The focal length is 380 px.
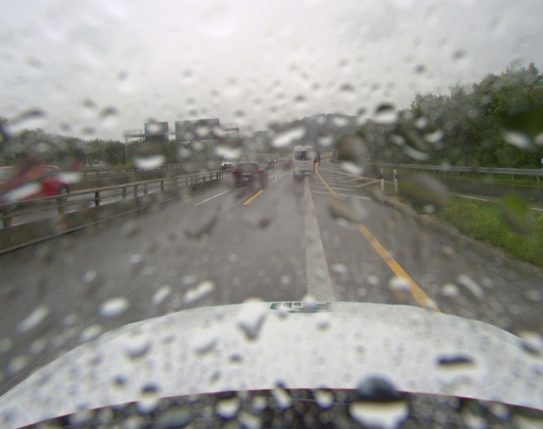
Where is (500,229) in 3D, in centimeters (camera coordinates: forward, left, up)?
(693, -428, -28)

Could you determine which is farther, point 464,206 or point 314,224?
point 464,206

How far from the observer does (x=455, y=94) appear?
111 feet

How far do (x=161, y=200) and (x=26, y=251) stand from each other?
21.7 feet

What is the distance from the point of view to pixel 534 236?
246 inches

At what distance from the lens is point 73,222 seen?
8.90 meters

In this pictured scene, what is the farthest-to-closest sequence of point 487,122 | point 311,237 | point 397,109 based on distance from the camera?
point 397,109 → point 487,122 → point 311,237

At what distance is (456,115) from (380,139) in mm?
22450

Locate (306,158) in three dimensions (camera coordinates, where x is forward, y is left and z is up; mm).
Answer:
(31854, -3061, 4776)

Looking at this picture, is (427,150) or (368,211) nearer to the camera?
(368,211)

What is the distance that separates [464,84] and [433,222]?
101 ft

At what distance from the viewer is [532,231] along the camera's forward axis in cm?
611

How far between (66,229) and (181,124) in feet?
238

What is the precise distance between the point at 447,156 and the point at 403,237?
121 ft

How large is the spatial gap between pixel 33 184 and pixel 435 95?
125ft

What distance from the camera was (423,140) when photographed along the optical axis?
40169 millimetres

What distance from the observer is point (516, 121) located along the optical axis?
24.0m

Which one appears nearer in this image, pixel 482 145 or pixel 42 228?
pixel 42 228

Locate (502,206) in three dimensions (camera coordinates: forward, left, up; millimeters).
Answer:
(10236, -6455, 231)

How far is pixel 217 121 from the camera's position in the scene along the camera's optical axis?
7681cm

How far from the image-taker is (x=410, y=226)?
328 inches

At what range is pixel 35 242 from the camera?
8153 millimetres

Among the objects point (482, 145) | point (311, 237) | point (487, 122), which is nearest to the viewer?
point (311, 237)
